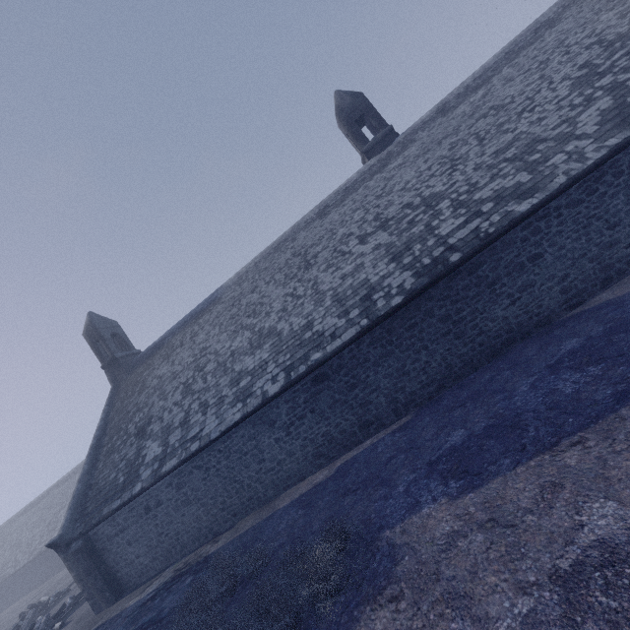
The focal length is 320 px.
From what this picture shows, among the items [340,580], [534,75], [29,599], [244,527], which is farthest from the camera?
[29,599]

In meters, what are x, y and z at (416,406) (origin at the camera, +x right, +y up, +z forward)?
(3.07, -2.74, 9.48)

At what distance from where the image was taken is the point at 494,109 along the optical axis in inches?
479

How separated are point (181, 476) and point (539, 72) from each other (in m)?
19.9

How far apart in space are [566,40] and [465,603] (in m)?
17.7

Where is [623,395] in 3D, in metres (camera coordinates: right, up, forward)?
(4.64, -1.21, 4.73)

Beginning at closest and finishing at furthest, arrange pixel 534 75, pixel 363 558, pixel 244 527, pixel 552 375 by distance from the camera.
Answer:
pixel 363 558 < pixel 552 375 < pixel 244 527 < pixel 534 75

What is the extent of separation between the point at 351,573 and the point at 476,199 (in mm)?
10069

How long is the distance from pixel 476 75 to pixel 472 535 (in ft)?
58.6

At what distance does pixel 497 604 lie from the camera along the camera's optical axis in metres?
3.32

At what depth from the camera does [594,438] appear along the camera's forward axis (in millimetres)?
4391

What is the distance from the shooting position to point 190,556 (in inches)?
432

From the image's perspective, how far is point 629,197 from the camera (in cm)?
809

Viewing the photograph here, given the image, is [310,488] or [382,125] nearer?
[310,488]

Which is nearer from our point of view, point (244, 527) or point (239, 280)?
point (244, 527)

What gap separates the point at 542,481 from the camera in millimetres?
4309

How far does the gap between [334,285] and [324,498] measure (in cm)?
674

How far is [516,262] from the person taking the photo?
8.70 metres

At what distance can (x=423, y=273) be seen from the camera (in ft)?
30.7

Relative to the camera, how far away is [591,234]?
830cm

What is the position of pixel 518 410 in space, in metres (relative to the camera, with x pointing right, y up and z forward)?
(3.94, -1.86, 6.10)

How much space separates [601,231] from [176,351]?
17062 mm

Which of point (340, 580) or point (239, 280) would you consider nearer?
point (340, 580)
